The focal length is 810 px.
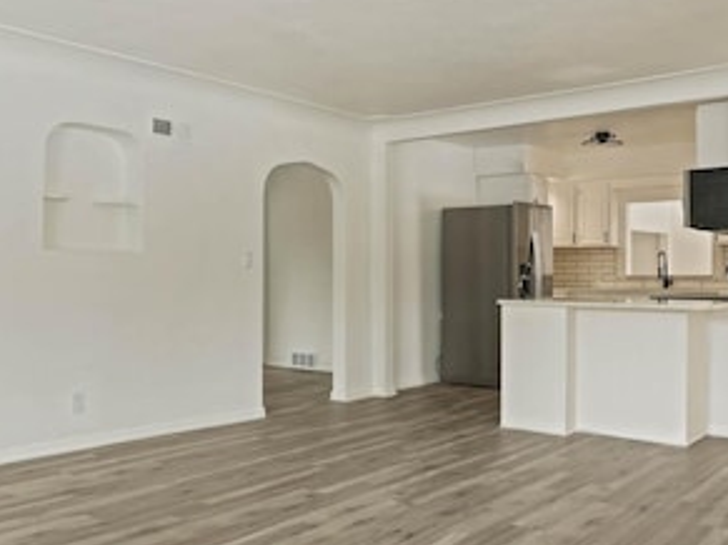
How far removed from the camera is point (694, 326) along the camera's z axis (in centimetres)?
595

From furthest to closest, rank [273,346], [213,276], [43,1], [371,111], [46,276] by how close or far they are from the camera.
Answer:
[273,346] → [371,111] → [213,276] → [46,276] → [43,1]

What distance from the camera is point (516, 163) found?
907 centimetres

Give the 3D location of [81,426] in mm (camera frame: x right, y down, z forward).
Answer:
(-1871, 1013, 5125)

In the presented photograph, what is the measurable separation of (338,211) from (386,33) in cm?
277

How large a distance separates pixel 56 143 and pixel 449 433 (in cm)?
344

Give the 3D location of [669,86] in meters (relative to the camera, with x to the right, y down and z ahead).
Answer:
(2.20, -1.37, 6.21)

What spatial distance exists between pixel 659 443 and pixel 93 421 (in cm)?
384

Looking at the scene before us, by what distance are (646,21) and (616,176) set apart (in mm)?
5268

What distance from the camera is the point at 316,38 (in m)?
4.96

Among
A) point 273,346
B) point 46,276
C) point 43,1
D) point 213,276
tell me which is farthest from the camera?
point 273,346

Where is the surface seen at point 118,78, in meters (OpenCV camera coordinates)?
(-1.69, -1.33, 5.36)

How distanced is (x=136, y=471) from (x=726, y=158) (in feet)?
16.0

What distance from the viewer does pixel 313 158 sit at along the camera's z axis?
706 centimetres

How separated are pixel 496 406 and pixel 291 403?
1.81 metres

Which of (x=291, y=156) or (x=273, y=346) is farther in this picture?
(x=273, y=346)

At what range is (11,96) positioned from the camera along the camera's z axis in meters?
4.73

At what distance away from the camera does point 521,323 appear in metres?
6.33

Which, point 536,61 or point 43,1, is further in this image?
point 536,61

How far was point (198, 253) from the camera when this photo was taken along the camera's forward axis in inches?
235

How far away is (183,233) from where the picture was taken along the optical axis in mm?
5864

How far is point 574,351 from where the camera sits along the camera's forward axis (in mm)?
6190

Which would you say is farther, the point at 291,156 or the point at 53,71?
the point at 291,156
